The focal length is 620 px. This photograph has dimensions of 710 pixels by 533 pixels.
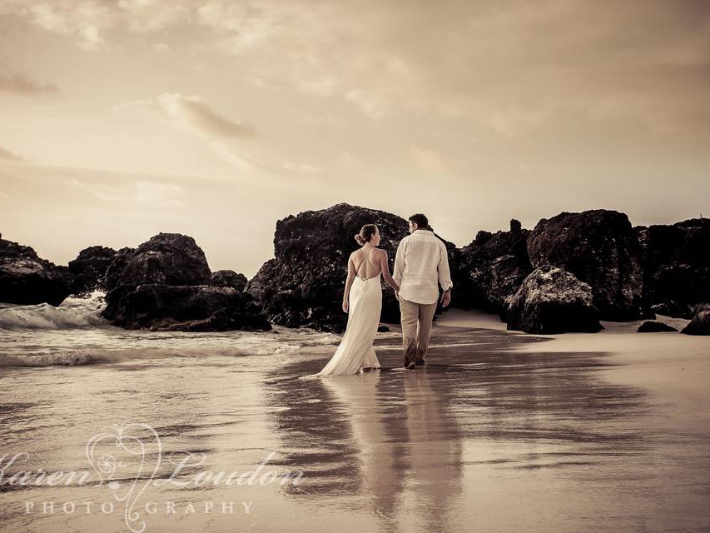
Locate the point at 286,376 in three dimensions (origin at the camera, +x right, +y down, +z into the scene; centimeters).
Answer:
(-84, 135, 767)

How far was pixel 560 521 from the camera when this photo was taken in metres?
2.13

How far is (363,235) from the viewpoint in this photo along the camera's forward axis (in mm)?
9070

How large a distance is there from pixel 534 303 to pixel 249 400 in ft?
31.1

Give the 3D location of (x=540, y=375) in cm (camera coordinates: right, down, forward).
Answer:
(195, 114, 652)

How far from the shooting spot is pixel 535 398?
16.2 ft

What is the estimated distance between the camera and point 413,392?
5747 mm

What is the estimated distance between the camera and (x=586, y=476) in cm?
262

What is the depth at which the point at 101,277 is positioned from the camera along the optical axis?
3207 cm

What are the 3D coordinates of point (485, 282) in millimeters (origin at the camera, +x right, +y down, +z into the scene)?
(4013, 500, 19075)

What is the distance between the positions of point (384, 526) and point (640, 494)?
1002 mm

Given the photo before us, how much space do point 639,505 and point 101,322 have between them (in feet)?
61.1

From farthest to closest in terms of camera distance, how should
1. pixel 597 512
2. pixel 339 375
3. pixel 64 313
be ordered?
pixel 64 313 > pixel 339 375 > pixel 597 512

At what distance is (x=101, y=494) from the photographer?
2709mm

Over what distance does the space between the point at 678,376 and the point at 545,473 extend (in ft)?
11.6

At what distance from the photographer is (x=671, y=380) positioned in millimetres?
5422

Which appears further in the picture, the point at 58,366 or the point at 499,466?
the point at 58,366

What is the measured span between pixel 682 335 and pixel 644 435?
7.99 m

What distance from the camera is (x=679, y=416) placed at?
148 inches

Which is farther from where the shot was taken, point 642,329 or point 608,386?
point 642,329

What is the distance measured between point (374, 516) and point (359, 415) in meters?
2.25

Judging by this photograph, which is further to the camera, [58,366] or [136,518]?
[58,366]

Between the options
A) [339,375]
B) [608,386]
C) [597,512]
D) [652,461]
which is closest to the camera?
[597,512]
